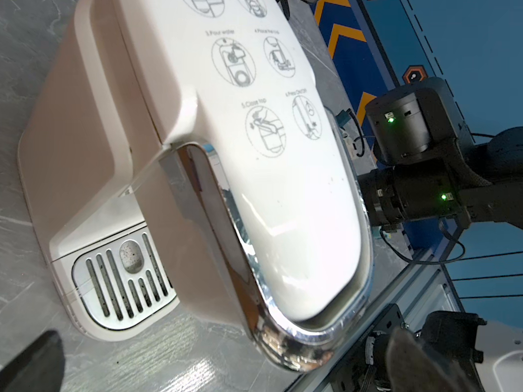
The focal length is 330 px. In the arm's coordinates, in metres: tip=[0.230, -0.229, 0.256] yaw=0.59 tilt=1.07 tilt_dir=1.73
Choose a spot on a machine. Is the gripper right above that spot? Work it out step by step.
Machine: at (227, 114)
Going straight down, the gripper lands at: (50, 338)
Error right in the picture ≈ 0.002 m
Error up in the picture ≈ 0.077 m
Picture right, in the arm's axes = (cos(yaw), sin(yaw)) = (cos(0.59), sin(0.59)) = (0.831, 0.556)
Picture up, in the arm's axes = (-sin(yaw), cos(yaw)) = (-0.556, 0.831)
Move = error right · picture right + error up · picture up = 0.002 · (0.831, 0.556) + 0.077 · (-0.556, 0.831) = (-0.041, 0.065) m
New position = tip + move = (0.230, -0.229) + (-0.041, 0.065) = (0.189, -0.164) m
Distance to move = √((-0.041)² + 0.065²) = 0.077 m
Lined up (within 0.02 m)? 0.077 ≥ 0.02, so no
